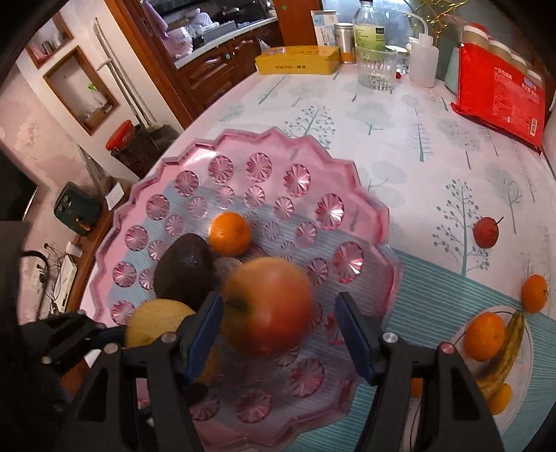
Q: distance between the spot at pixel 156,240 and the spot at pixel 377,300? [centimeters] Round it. That's roughly 22 centimeters.
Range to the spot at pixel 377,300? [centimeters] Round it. It's 11 centimeters away.
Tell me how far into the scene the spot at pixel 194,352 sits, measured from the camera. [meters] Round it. Roughly 0.07 meters from the viewpoint.
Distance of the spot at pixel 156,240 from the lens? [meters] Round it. Estimated at 0.21 meters.
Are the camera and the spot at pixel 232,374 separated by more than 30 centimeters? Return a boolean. False
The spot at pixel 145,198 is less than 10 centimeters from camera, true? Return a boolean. False
